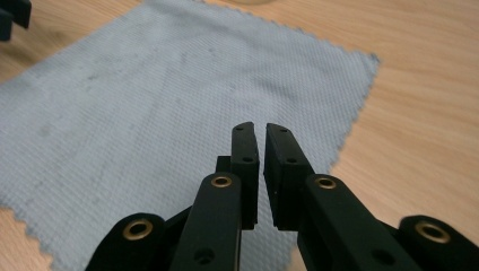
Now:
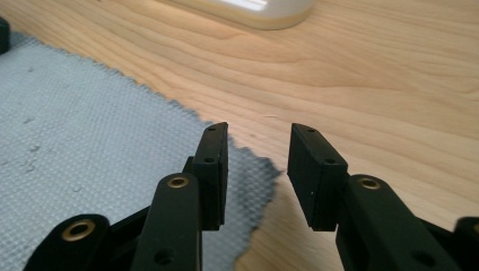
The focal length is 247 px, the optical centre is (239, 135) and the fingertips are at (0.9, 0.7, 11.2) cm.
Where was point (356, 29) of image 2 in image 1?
[309, 7]
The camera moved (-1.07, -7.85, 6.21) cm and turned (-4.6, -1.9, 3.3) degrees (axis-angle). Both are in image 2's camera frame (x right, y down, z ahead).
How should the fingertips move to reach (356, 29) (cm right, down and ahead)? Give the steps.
Match in image 1: (309, 7)
Lens distortion: small
With the camera's turn undone = (309, 7) rotated by (4.6, 1.9, -3.3) degrees = (313, -25)
Parallax in y = -25 - 29 = -54 px
Pixels from centre = -25 - 135 = -160 px
Depth = (focal length * move down - pixels from centre * move ahead) / parallax = (247 * (-7.85) - (-160) * 6.21) / (-54) = (-1938.95 - (-993.6)) / (-54) = -945.35 / (-54) = 17.5 cm
Right of the camera = (x - centre x) * depth / focal length = (356 - 239) * 17.5 / 247 = 8.3 cm
Down from the camera = (y - centre y) * depth / focal length = (29 - 135) * 17.5 / 247 = -7.5 cm
From the fingertips = (right, down, depth) - fingertips = (8.3, -7.5, 17.5) - (0.9, 0.7, 11.2) = (7.4, -8.2, 6.3) cm
Between the fingers? no
